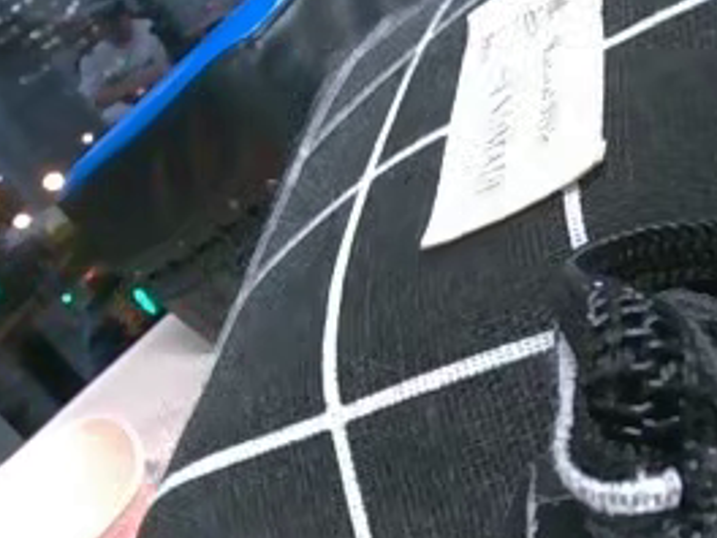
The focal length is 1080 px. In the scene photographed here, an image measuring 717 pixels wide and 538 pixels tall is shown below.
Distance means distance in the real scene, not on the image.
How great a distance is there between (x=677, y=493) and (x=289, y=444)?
0.081m

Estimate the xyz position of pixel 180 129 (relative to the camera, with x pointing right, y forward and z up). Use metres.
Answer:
(-0.066, 0.439, 0.052)

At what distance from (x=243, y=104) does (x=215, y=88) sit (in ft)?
0.037

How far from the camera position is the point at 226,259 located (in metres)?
0.480

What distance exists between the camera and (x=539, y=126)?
0.146 meters

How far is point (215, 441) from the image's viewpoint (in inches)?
6.09

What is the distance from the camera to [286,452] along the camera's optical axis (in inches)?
5.54

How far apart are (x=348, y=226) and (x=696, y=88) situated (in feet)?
0.199

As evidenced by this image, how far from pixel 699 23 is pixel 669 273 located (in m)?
0.041

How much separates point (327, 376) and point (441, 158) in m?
0.038

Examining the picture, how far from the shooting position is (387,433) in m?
0.129

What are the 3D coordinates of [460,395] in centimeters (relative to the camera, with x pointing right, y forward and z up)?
(1.2, 12.3, -1.4)

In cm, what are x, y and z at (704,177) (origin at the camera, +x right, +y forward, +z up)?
(3.7, 11.5, 1.0)

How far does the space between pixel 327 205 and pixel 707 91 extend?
7.3cm

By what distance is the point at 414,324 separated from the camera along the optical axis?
13.7 cm

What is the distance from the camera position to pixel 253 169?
0.432 metres

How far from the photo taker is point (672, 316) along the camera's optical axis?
7.8 cm

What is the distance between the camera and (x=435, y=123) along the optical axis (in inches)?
6.70
